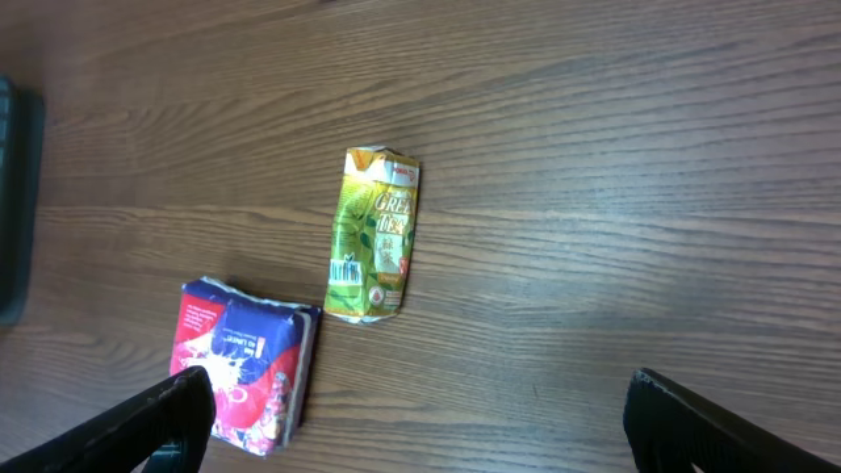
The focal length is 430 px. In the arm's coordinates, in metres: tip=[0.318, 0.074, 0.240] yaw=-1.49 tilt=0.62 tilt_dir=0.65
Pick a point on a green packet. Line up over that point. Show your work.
Green packet: at (377, 197)
Spot straight below the gripper: (535, 306)
Error right in the image ≈ -0.113 m
Error up in the image ≈ 0.082 m
Image right, in the arm's axes = (cos(yaw), sin(yaw)) = (cos(-1.49), sin(-1.49)) = (0.081, -0.997)
Image up, in the arm's axes = (-sin(yaw), cos(yaw)) = (0.997, 0.081)
Move = error right × image right + error up × image up = -0.113 × (0.081, -0.997) + 0.082 × (0.997, 0.081) = (0.073, 0.119) m
Goal = tip + move = (0.318, 0.074) + (0.073, 0.119) = (0.391, 0.193) m
Length of the move = √(0.073² + 0.119²) = 0.140 m
Already lined up (within 0.02 m)? 0.140 ≥ 0.02, so no
